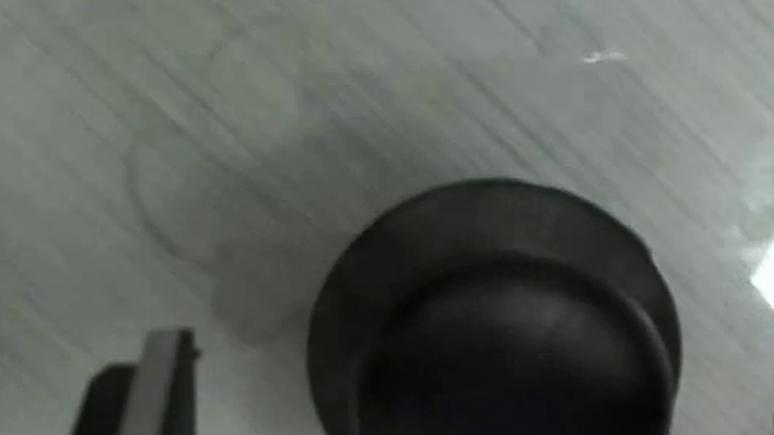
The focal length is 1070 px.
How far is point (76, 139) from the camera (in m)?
0.210
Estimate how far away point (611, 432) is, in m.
0.156
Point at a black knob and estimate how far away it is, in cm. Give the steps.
Pixel: (497, 337)
Opposite edges: (309, 328), (672, 397)
Apparent span = √((672 - 309)² + (397 - 328)²) = 369 px
Physical span ≈ 5.8 cm
Depth = focal length × physical span / apparent span = 1070 × 5.8 / 369 = 16.8 cm
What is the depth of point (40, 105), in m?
0.209
